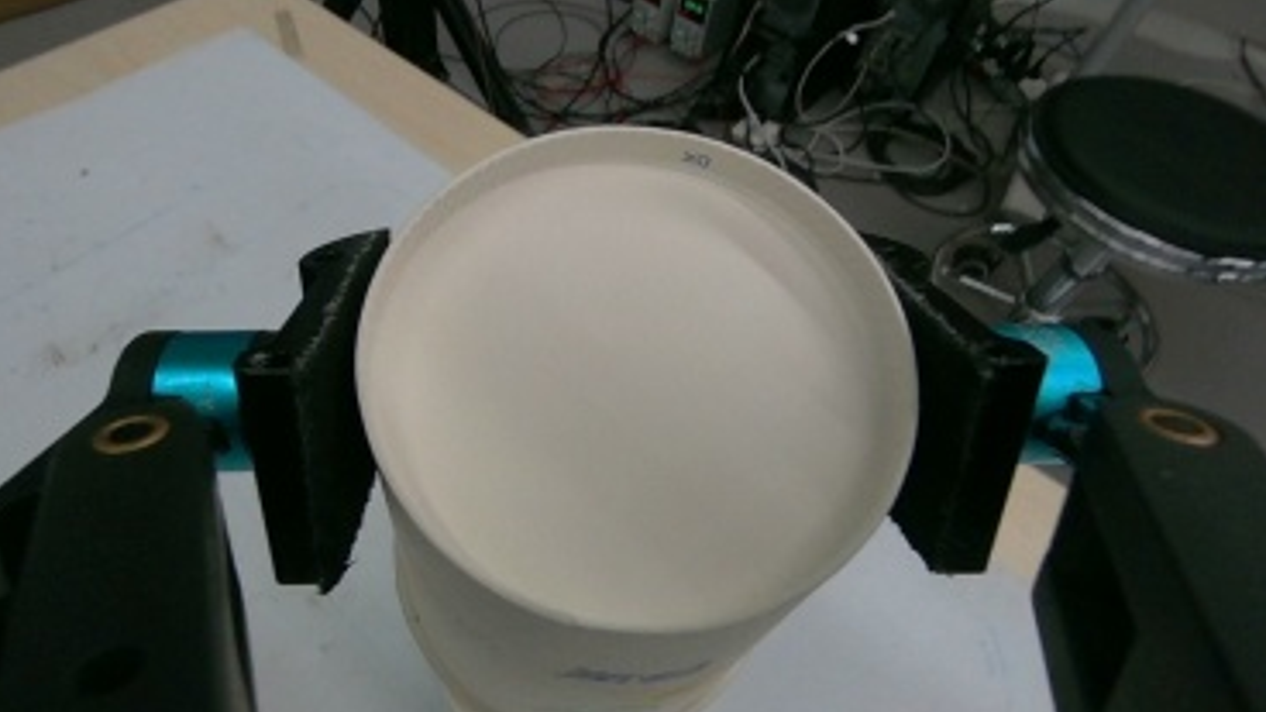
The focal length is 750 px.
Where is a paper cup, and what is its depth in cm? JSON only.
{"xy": [634, 369], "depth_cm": 8.9}
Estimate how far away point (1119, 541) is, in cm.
6.2
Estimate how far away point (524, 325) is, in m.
0.091
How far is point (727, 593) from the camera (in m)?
0.077
